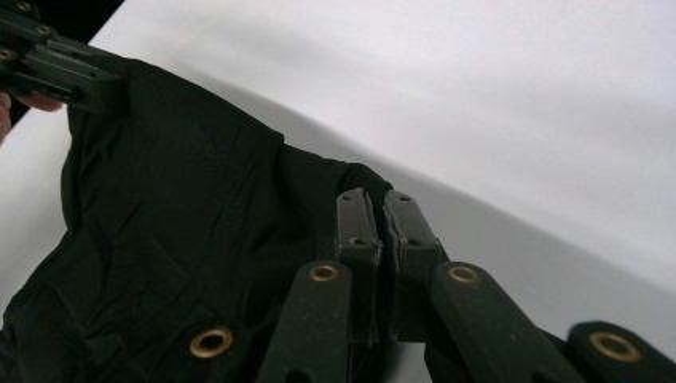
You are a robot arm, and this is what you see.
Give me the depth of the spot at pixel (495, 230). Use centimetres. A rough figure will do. About 13 cm.
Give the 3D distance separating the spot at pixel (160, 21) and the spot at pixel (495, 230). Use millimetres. About 387 mm.
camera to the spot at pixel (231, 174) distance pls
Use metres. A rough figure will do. About 0.17 m.
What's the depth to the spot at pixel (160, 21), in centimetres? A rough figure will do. About 36 cm.
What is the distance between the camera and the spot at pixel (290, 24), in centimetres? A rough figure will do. About 25 cm.
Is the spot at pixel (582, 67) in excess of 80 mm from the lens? Yes.
